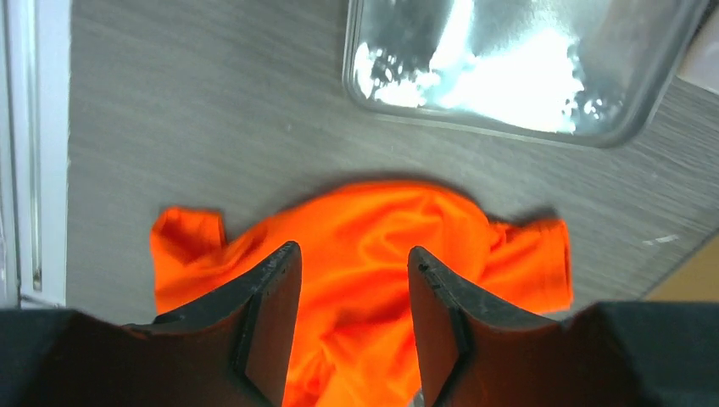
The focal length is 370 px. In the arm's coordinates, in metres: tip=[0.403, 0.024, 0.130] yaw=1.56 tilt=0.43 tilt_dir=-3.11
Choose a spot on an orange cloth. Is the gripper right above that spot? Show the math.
Orange cloth: pixel (358, 228)
Spot straight below the gripper: (359, 161)
Gap right in the picture ≈ -0.002 m
Gap up in the picture ≈ -0.046 m
Picture right, in the arm's axes = (cos(yaw), sin(yaw)) = (cos(1.56), sin(1.56)) = (0.011, 1.000)
Picture up, in the arm's axes = (-sin(yaw), cos(yaw)) = (-1.000, 0.011)
Move = gap right × picture right + gap up × picture up = -0.002 × (0.011, 1.000) + (-0.046) × (-1.000, 0.011) = (0.046, -0.003) m
Goal = tip + move = (0.403, 0.024) + (0.046, -0.003) = (0.449, 0.021) m
Distance to move = √(0.046² + (-0.003)²) = 0.046 m
Lined up (within 0.02 m)? 0.046 ≥ 0.02, so no
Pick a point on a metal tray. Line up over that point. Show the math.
Metal tray: pixel (543, 69)
Spot straight below the gripper: (359, 161)
Gap right in the picture ≈ 0.110 m
Gap up in the picture ≈ 0.060 m
Picture right, in the arm's axes = (cos(yaw), sin(yaw)) = (cos(1.56), sin(1.56)) = (0.011, 1.000)
Picture up, in the arm's axes = (-sin(yaw), cos(yaw)) = (-1.000, 0.011)
Move = gap right × picture right + gap up × picture up = 0.110 × (0.011, 1.000) + 0.060 × (-1.000, 0.011) = (-0.059, 0.111) m
Goal = tip + move = (0.403, 0.024) + (-0.059, 0.111) = (0.344, 0.135) m
Distance to move = √((-0.059)² + 0.111²) = 0.126 m
Lined up before the move (within 0.02 m)? 0.126 ≥ 0.02, so no
